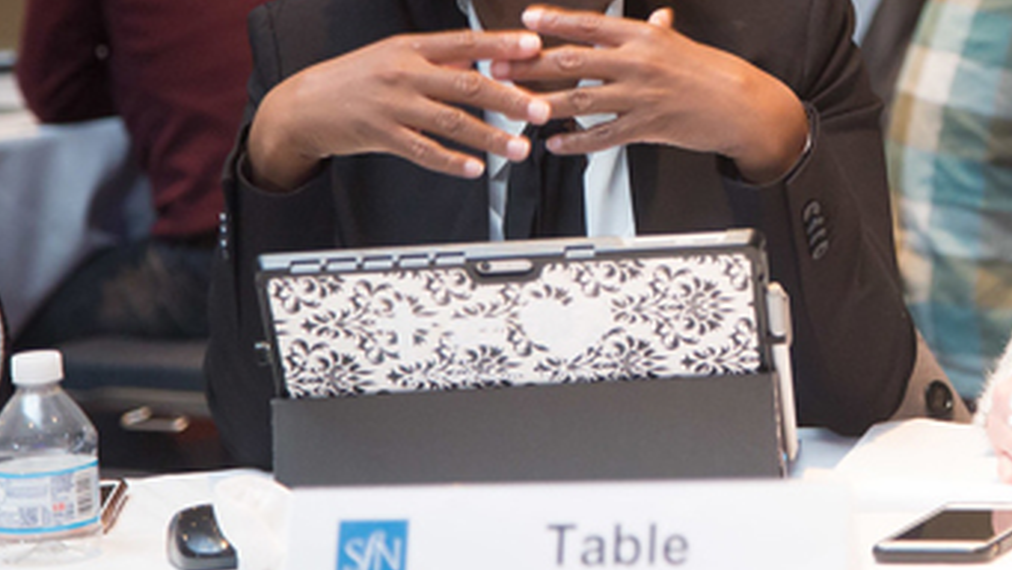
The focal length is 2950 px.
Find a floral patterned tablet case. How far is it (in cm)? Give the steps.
Position in the image: (514, 313)
Edge pixels: (271, 325), (764, 301)
Span in pixels = √((764 - 271)² + (325 - 301)²) = 494 px
Physical span ≈ 29.1 cm
Depth = focal length · physical span / span in pixels = 2950 · 29.1 / 494 = 173.8 cm
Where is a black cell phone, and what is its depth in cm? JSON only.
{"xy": [963, 532], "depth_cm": 176.0}
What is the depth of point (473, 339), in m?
1.75
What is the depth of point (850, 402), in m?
2.04
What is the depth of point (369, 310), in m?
1.75
